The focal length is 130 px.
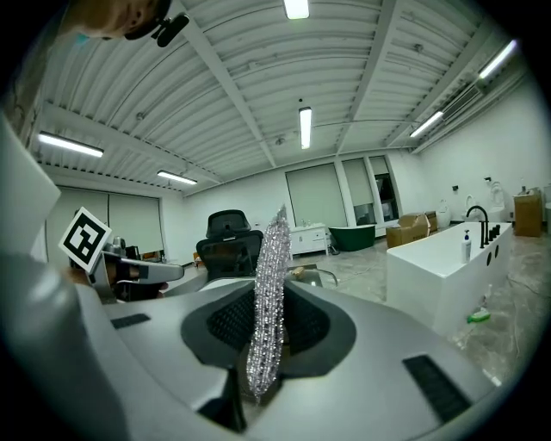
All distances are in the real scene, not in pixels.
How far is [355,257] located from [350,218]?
1425 mm

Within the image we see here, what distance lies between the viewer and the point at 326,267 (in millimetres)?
2342

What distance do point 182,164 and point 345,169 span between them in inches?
176.70

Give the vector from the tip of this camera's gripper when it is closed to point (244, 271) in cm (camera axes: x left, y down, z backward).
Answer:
(17.9, 27.6, -64.4)

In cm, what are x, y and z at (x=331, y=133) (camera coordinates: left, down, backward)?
(-137.9, -205.0, -270.4)

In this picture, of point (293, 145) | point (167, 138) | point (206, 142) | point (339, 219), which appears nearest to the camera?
point (167, 138)

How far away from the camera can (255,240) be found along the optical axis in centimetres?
100.1

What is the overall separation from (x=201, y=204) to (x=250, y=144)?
2836 mm

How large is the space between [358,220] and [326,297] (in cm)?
435.8

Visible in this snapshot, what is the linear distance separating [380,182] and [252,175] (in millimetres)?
4140

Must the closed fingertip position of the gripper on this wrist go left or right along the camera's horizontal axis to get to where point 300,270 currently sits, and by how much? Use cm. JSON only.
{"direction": "right", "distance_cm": 11.4}

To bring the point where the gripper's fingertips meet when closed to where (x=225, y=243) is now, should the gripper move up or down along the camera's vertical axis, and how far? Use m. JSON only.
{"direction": "down", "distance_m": 0.121}

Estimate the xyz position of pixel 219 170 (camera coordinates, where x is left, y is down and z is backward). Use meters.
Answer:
(1.617, -1.420, -3.569)

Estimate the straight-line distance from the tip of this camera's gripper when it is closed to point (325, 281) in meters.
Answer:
0.489

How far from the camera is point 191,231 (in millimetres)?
4308

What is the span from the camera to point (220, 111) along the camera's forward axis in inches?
63.60

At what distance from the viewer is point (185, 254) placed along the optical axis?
4192 millimetres

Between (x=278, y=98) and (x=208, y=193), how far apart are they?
12.047ft

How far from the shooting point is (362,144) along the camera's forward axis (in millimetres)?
3194

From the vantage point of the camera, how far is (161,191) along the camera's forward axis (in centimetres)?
349.8

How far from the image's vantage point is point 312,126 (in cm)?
220.3

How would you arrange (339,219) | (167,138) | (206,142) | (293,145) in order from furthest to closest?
1. (339,219)
2. (293,145)
3. (206,142)
4. (167,138)

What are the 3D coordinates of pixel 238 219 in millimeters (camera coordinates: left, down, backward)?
(277, 10, -990)

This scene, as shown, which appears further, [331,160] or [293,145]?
[331,160]

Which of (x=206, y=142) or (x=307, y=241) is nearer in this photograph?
(x=206, y=142)

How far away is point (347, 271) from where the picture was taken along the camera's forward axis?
6.354 ft
